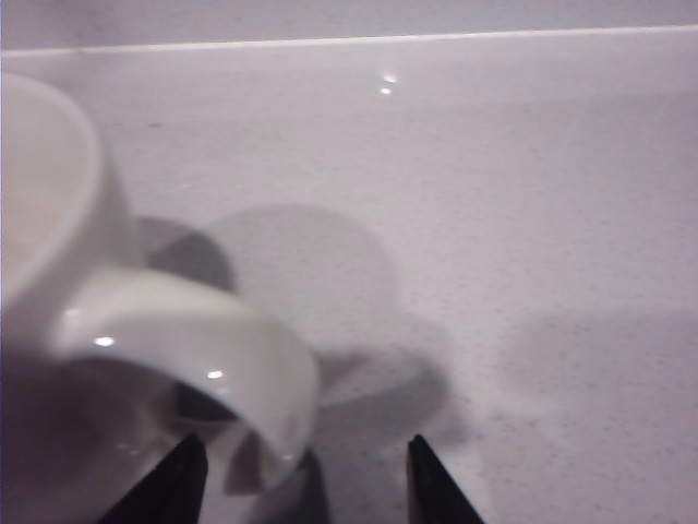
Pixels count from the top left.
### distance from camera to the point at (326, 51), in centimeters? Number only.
31.2

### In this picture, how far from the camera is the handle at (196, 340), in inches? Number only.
3.2

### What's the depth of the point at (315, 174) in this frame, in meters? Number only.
0.232

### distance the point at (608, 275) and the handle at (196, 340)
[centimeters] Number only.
17.0

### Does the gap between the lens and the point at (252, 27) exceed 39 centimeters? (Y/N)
N

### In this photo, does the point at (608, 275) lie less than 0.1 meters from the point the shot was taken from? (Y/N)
N

